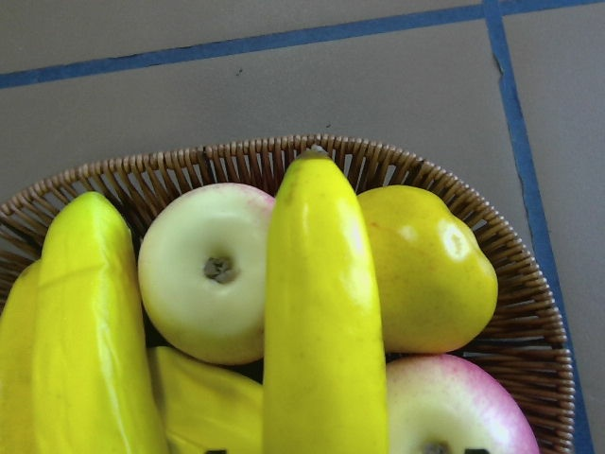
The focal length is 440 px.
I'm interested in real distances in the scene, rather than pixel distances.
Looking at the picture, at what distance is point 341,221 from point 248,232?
0.145ft

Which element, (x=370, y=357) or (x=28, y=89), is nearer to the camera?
(x=370, y=357)

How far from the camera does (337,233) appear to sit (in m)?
0.144

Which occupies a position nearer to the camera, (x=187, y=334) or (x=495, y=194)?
(x=187, y=334)

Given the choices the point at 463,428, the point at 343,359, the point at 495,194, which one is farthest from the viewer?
the point at 495,194

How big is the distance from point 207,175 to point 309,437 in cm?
13.8

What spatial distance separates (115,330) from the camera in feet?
0.535

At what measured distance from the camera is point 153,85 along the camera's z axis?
0.271m

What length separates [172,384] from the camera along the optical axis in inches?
7.15

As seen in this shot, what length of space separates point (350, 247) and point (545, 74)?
200 millimetres

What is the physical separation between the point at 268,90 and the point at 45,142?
14.1 cm

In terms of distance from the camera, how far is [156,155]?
214 mm

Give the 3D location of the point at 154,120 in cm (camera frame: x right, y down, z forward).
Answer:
(-9.1, -6.4, 26.7)

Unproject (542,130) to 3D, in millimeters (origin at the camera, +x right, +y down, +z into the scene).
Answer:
(140, -55, 256)

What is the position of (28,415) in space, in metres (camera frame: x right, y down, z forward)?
(-0.104, 0.072, 0.164)

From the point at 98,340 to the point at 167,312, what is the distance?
27 mm

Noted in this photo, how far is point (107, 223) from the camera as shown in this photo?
0.195m

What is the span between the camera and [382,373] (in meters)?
0.141

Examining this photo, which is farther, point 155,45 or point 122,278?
point 155,45

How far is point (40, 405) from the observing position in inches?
5.81

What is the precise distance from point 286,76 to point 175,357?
0.175 meters

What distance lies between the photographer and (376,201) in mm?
181

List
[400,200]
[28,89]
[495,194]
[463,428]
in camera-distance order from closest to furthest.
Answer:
[463,428]
[400,200]
[495,194]
[28,89]
